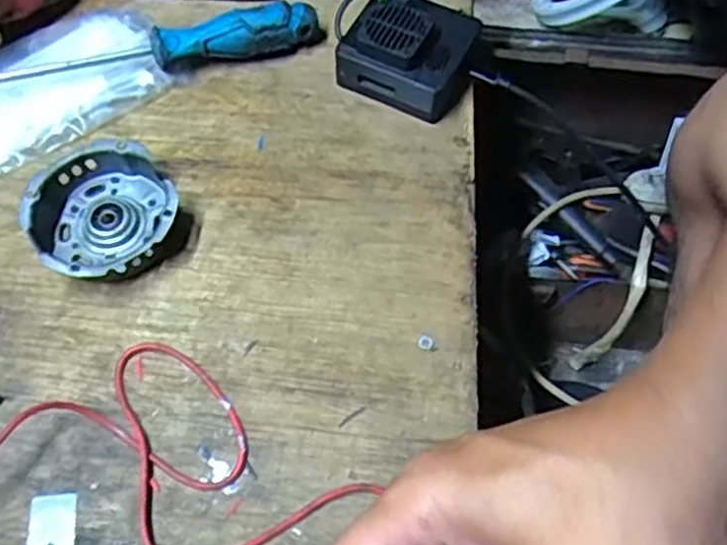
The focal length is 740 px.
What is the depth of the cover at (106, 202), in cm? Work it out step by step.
Endpoints: (39, 256), (170, 179)
Physical size ≈ 9.0 cm
Size in pixels = √((170 − 39)² + (256 − 179)²) = 152 px
Depth = focal length × physical size ÷ size in pixels = 740 × 9.0 ÷ 152 = 43.8 cm
